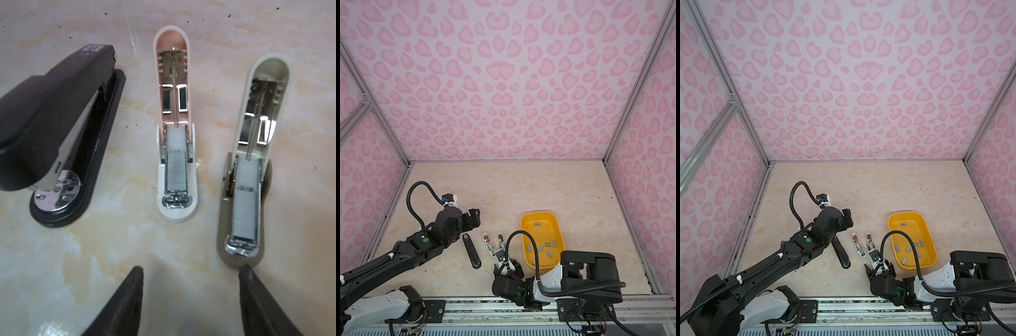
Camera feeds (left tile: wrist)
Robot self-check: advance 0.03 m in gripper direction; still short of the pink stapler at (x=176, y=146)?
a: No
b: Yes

b

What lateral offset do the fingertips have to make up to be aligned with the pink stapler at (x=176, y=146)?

left 0.007 m

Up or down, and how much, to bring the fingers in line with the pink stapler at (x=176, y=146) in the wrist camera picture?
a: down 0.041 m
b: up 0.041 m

b

